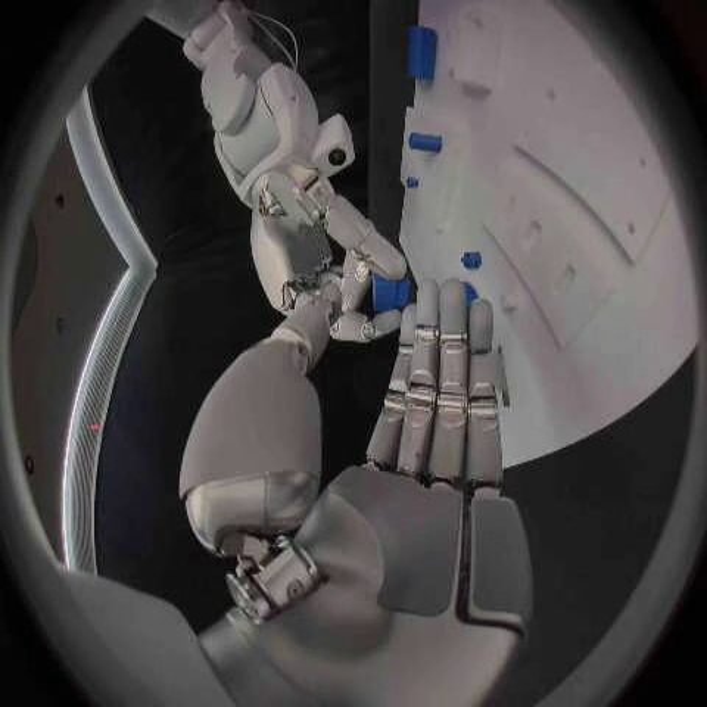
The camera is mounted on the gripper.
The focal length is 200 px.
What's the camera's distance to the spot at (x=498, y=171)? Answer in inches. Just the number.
4.3
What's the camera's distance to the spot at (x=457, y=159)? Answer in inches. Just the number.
6.0
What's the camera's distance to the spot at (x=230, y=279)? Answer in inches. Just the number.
37.1
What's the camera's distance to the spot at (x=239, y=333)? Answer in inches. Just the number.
31.6
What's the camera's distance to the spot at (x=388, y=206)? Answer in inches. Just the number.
17.1
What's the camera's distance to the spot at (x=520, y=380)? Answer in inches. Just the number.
5.4
